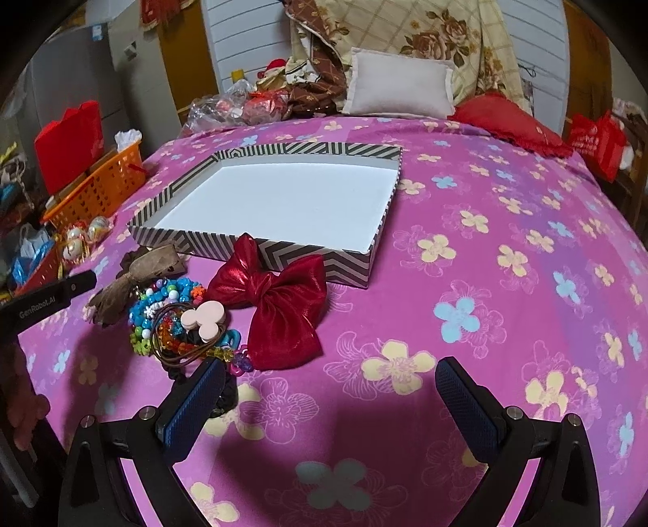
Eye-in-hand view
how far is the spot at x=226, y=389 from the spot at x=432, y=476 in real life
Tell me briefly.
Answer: 135 millimeters
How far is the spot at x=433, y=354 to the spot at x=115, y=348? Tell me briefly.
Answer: ~276 millimeters
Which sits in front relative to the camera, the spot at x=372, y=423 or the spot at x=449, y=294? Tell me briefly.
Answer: That's the spot at x=372, y=423.
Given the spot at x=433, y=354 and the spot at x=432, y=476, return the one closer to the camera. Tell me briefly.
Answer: It's the spot at x=432, y=476.
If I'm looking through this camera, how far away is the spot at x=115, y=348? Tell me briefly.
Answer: It's about 173 millimeters away.
